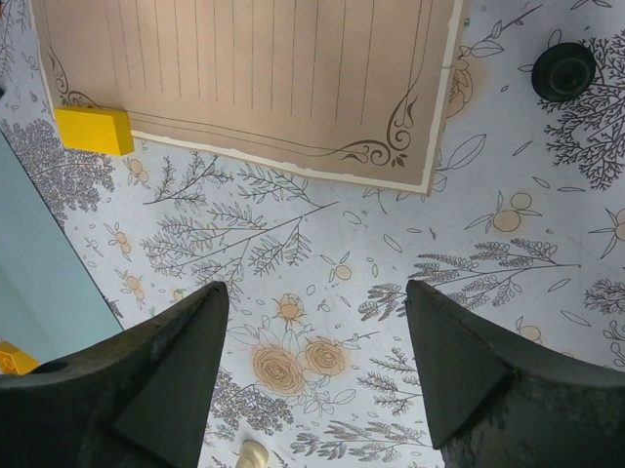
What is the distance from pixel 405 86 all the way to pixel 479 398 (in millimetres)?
143

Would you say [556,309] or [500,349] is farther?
[556,309]

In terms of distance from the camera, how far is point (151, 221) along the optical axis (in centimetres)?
28.5

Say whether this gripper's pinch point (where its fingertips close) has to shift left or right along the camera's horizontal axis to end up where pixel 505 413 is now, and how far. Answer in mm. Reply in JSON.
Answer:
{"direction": "right", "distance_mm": 31}

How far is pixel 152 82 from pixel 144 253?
0.392 feet

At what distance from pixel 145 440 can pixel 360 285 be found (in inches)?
6.54

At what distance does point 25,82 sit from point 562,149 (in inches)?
12.75

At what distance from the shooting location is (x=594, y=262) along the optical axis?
0.596ft

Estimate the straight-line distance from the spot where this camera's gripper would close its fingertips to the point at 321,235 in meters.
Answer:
0.087

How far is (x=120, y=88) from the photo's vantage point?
253 millimetres

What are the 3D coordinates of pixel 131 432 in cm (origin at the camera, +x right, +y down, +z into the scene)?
(-3.2, 3.6, 7.5)

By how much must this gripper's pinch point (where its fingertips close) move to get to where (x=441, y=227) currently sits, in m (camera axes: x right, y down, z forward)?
(0.062, -0.023, 0.055)

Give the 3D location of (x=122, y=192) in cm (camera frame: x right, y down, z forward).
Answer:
(-12.8, -2.8, 28.6)

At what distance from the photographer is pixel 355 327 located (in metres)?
0.248

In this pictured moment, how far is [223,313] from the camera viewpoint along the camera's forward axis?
0.475 ft

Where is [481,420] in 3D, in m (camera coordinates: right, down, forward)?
(0.033, 0.036, 0.080)

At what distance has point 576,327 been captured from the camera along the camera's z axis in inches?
7.68

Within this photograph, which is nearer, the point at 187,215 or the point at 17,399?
the point at 17,399

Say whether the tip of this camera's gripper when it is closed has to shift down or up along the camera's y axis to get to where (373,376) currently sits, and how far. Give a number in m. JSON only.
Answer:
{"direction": "down", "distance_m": 0.067}

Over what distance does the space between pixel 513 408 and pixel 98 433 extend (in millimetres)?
66

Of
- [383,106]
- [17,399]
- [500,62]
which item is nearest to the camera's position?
[17,399]

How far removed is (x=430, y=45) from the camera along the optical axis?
17.6 cm

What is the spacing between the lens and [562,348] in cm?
20.2

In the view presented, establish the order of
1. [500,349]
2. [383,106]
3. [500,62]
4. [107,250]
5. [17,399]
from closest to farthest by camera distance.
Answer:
[17,399] < [500,349] < [500,62] < [383,106] < [107,250]

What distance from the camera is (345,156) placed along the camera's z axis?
209mm

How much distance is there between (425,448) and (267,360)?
0.116 metres
